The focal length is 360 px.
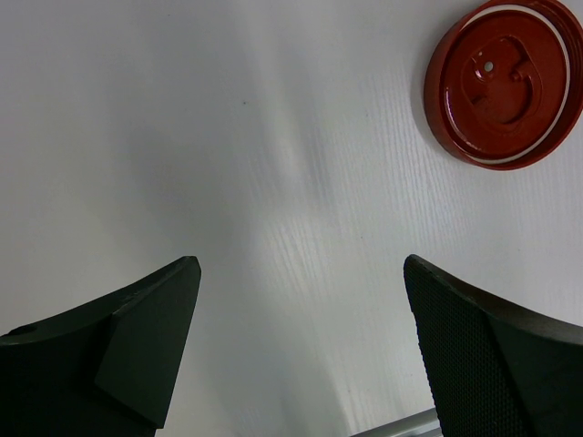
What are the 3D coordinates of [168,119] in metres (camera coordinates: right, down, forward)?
(-0.084, -0.066, 0.234)

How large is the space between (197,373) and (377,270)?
6.53 inches

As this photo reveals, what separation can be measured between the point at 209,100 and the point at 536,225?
0.901 ft

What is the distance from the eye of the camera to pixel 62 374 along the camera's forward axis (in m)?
0.067

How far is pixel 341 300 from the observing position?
28.4cm

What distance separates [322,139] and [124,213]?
147mm

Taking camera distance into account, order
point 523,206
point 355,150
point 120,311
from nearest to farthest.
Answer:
point 120,311 → point 355,150 → point 523,206

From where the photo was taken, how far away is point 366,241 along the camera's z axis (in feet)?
0.901

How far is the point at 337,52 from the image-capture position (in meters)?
0.238

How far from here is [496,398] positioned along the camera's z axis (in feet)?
0.256

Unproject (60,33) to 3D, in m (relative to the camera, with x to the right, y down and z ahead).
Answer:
(-0.143, -0.113, 0.214)

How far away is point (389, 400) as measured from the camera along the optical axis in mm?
315

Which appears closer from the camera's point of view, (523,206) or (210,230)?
(210,230)

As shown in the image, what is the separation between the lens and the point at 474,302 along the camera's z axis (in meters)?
0.092

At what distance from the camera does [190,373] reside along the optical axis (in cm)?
28.2

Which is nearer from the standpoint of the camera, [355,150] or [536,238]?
[355,150]

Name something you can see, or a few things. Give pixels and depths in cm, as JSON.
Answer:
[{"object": "red lid", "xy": [504, 81], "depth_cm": 25.5}, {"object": "table", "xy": [273, 137], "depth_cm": 24.6}]

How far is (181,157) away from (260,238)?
0.078m
